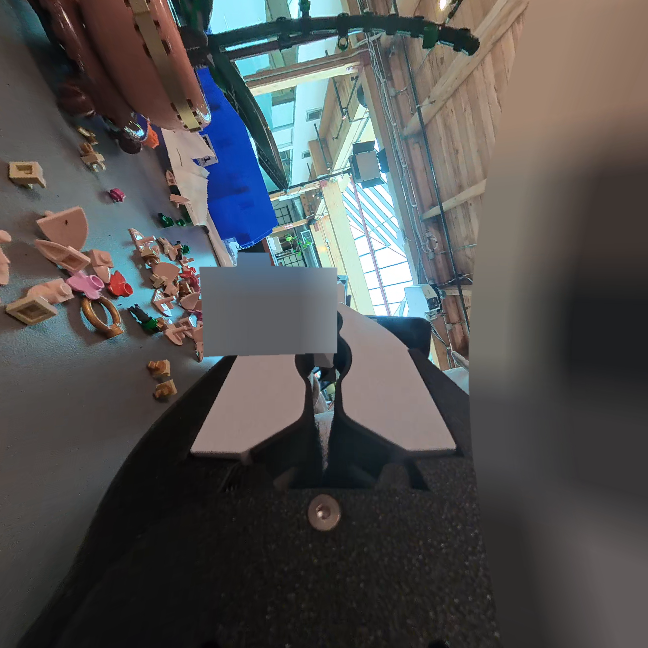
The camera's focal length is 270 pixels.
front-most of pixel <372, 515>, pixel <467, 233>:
pixel <372, 515>
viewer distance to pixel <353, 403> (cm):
7.5
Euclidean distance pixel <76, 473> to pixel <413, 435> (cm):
10.6
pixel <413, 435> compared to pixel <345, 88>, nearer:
pixel <413, 435>
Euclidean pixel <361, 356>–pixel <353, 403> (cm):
2.1
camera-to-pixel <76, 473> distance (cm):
8.8
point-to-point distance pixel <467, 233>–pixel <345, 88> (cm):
358.1
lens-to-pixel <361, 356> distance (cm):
9.2
